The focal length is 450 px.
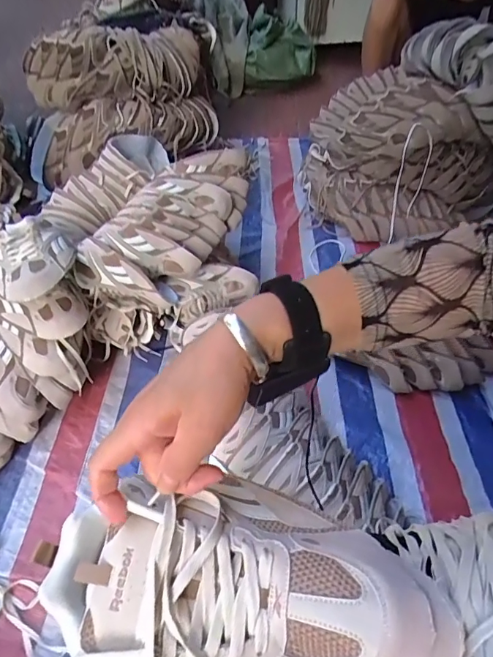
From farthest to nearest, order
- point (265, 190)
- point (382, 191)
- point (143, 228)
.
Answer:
point (265, 190)
point (382, 191)
point (143, 228)

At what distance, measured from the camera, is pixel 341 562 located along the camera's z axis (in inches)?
11.04

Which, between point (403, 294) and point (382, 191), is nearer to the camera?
point (403, 294)

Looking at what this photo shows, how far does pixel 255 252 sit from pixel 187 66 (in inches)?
22.93

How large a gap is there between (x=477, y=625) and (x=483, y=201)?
1.111 m

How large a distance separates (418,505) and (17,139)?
1.947 m

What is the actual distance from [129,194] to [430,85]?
2.576 ft

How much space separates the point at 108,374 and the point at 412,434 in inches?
26.09

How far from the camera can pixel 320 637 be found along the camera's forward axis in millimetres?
260

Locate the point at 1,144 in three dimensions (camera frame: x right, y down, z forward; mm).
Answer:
(-613, -460, 1126)

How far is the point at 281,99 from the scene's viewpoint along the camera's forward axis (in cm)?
208.5

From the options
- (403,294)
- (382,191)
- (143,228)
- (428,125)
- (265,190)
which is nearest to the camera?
(403,294)

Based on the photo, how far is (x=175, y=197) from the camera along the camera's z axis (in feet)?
3.401

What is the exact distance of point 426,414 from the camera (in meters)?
0.934

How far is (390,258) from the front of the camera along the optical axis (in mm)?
308

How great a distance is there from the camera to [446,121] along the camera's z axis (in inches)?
40.98

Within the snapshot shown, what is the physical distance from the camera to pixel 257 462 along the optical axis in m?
0.738

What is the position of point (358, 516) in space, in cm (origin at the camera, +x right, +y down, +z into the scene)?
(16.2, 27.4, 65.4)

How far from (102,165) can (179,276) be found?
0.370m

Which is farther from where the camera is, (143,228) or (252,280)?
(252,280)

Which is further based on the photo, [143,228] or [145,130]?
[145,130]

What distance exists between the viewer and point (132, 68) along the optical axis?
1.238 meters

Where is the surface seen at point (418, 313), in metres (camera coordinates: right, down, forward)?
(0.117, -0.010, 0.307)
